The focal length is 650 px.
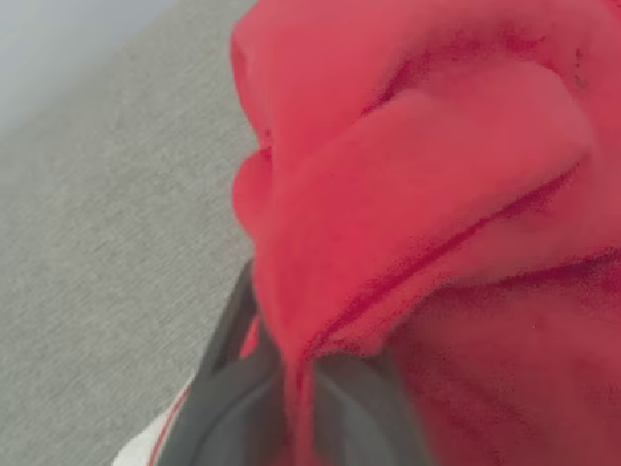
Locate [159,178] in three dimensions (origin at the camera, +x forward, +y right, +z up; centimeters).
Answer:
(32.2, -7.5, 2.7)

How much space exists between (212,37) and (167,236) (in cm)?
12.8

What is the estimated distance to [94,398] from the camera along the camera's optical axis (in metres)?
0.277

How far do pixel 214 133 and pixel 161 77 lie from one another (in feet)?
0.222

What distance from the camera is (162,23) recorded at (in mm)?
406

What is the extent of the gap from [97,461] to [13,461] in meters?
0.042

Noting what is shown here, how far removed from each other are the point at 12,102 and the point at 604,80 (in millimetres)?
471

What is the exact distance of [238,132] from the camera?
31.6 cm

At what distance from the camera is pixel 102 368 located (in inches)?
11.12

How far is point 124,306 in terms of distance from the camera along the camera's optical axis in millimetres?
293

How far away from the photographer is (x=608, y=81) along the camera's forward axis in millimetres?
222

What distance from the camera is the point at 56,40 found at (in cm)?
51.8

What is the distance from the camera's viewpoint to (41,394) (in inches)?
11.29

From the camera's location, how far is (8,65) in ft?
1.680

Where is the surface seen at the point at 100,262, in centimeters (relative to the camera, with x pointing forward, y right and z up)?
(31.0, -10.1, -1.4)

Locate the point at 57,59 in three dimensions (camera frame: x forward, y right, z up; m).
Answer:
(0.530, -0.208, 0.143)
